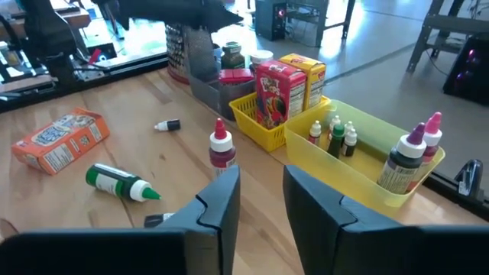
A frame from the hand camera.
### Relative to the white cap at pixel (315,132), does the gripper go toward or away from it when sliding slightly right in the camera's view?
toward

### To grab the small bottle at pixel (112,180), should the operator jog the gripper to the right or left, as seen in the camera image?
left

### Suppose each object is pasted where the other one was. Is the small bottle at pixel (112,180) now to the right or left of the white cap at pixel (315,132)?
right

